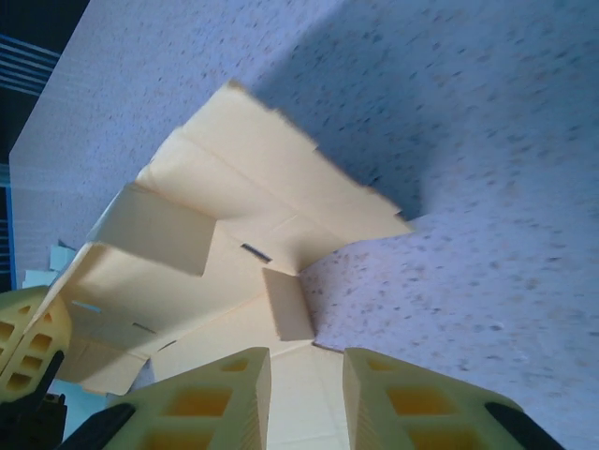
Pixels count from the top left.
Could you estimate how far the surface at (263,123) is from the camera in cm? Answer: Its depth is about 12.6 cm.
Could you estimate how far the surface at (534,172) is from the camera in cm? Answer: Its depth is about 13.4 cm.
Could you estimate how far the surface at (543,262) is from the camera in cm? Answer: Its depth is about 13.3 cm.
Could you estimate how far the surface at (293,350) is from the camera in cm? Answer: Its depth is about 21.5 cm.
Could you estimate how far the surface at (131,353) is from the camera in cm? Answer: Its depth is about 30.3 cm.
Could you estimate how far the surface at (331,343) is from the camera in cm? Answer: Its depth is about 19.6 cm.
